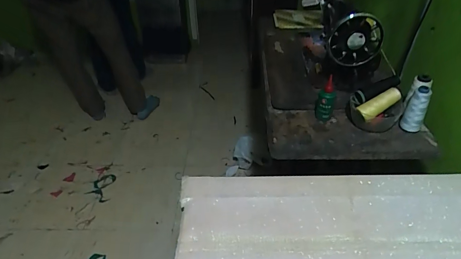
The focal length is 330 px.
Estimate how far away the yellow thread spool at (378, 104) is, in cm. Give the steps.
Endpoints: (361, 114), (400, 92)
Physical size ≈ 10.7 cm
Size in pixels = √((400 − 361)² + (114 − 92)²) = 45 px
Depth = focal length × physical size ÷ size in pixels = 330 × 10.7 ÷ 45 = 78.5 cm
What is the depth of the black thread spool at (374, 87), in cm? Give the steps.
Endpoints: (356, 98), (399, 77)
Physical size ≈ 11.6 cm
Size in pixels = √((399 − 356)² + (98 − 77)²) = 48 px
Depth = focal length × physical size ÷ size in pixels = 330 × 11.6 ÷ 48 = 79.8 cm
